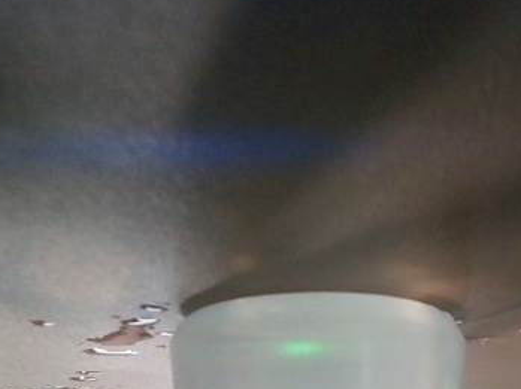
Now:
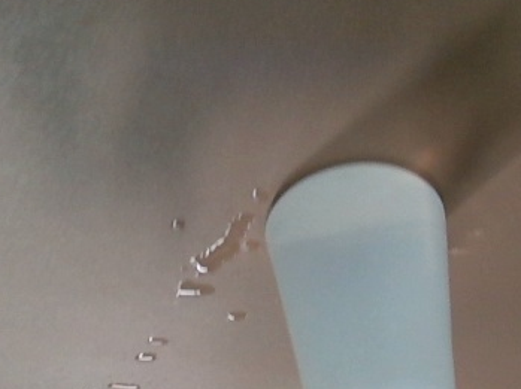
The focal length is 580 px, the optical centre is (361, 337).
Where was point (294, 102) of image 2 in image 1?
[154, 239]
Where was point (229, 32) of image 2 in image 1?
out of view
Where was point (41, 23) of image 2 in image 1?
out of view
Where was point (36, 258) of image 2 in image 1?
out of view
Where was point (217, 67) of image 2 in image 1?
out of view
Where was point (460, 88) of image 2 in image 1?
[506, 228]
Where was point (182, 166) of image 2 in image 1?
out of view
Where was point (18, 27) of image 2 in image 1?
out of view
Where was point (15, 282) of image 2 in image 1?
out of view
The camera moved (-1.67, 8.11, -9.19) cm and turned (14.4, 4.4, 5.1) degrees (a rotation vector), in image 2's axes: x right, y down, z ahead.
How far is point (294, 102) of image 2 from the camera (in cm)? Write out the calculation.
Match in image 1: (154, 239)
Lens distortion: small
With the camera's turn undone = (154, 239) rotated by (-14.4, -4.4, -5.1) degrees = (102, 406)
Parallax in y = 406 - 102 = 304 px
Pixels from centre = 406 - 337 = 69 px
Depth = (focal length * move down - pixels from centre * move ahead) / parallax = (580 * 8.11 - 69 * (-9.19)) / 304 = (4703.8 - (-634.11)) / 304 = 5337.91 / 304 = 17.6 cm
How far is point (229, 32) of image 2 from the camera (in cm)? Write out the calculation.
Match in image 1: out of view, so can't triangulate
Depth: about 15.0 cm
